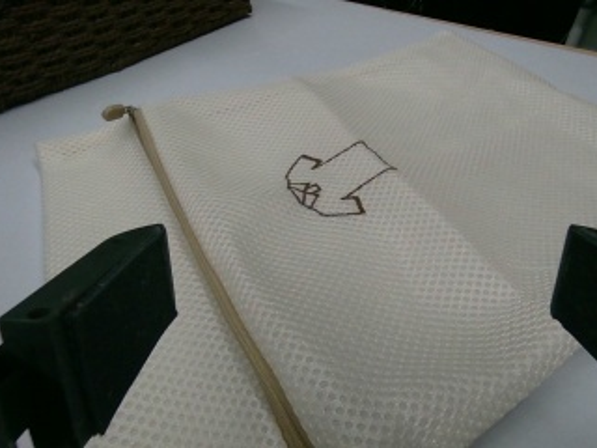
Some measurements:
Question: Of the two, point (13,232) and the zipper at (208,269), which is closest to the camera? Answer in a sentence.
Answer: The closer one is the zipper at (208,269).

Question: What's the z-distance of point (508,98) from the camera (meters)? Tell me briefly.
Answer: About 0.300 meters.

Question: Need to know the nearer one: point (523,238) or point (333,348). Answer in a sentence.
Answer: It looks like point (333,348) is nearer.

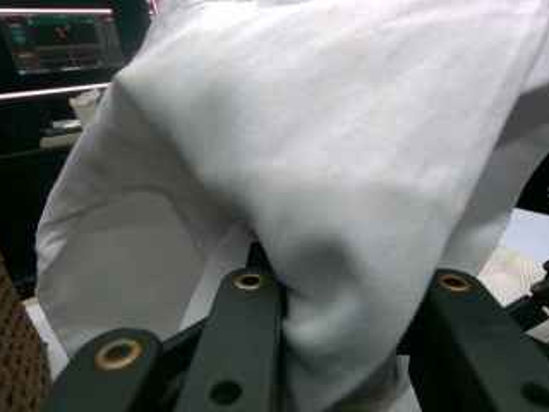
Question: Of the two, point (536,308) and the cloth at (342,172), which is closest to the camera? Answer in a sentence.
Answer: The closer one is the cloth at (342,172).

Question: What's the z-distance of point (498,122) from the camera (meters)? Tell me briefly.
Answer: About 0.067 meters.

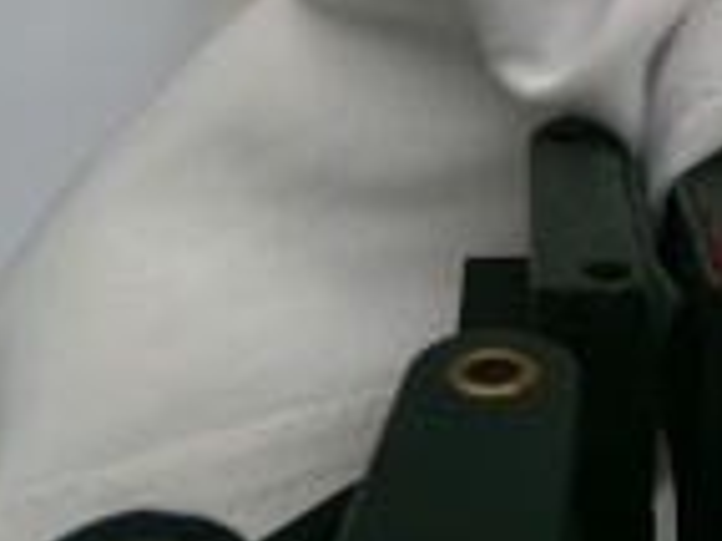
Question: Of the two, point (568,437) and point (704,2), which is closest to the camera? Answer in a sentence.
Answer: The closer one is point (568,437).

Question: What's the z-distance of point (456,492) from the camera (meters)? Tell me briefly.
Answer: About 0.062 meters.

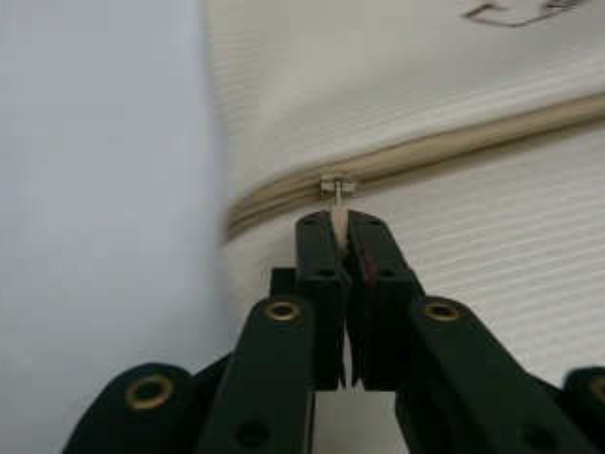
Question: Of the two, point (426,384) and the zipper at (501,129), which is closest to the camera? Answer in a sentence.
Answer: The closer one is point (426,384).

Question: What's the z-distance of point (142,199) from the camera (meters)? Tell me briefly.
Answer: About 0.143 meters.

